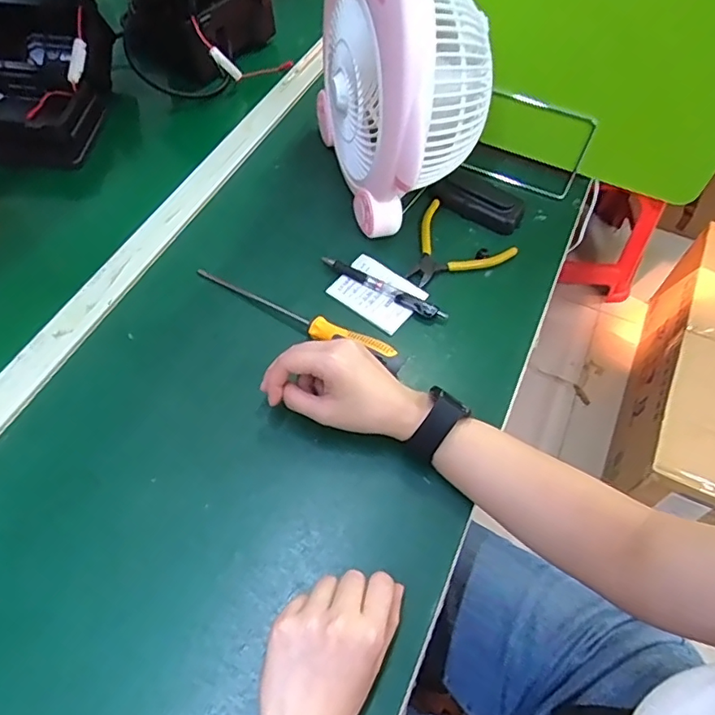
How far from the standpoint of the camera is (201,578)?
429mm

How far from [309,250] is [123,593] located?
15.05 inches

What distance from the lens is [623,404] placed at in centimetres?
123.8

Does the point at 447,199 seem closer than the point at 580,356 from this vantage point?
Yes

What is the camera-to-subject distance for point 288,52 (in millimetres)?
850

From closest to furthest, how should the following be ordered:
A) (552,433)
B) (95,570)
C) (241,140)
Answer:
1. (95,570)
2. (241,140)
3. (552,433)

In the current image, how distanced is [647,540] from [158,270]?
51.1cm

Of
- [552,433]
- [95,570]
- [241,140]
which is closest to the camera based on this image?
[95,570]

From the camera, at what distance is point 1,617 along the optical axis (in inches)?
16.18

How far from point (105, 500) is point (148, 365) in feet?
0.438

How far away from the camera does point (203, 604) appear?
1.380 ft

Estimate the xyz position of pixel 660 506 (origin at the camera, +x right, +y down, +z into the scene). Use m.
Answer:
(0.508, 0.250, 0.948)

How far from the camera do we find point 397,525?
0.458 meters

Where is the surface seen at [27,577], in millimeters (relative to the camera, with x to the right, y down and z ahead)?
(-256, 170, 425)

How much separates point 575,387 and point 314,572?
99.6 cm

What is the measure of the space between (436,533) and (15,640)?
326 mm

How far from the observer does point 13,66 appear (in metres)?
0.695

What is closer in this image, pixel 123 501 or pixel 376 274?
pixel 123 501

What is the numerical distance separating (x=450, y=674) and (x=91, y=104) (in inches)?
30.46

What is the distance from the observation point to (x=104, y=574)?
0.430 metres

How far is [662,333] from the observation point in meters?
1.164

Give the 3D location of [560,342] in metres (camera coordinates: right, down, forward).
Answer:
(0.477, -0.036, 1.324)

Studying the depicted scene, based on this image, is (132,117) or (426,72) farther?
(132,117)
